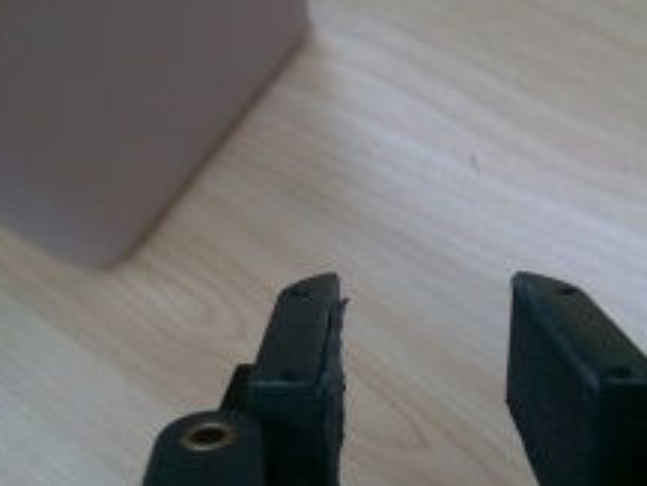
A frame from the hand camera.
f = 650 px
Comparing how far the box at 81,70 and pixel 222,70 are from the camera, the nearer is the box at 81,70.
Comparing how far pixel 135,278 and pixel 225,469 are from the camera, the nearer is pixel 225,469.
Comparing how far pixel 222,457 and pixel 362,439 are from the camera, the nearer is pixel 222,457.
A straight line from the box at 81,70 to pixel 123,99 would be 2.0 centimetres long.
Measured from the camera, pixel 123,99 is 21.0 centimetres away.
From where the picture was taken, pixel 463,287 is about 23.4 centimetres away.
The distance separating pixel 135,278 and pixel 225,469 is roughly 20.1 centimetres.
